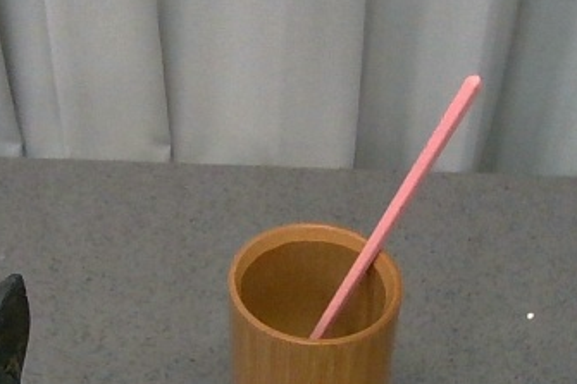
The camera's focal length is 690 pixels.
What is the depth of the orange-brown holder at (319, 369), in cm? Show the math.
Actual size ≈ 7.3 cm
Edge pixels: (233, 369), (388, 369)
Apparent size = 388 - 233 = 155 px
Distance = focal length · actual size / apparent size = 690 · 7.3 / 155 = 32.5 cm
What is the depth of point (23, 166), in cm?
63.2
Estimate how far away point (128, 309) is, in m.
0.481
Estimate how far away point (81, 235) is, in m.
0.549
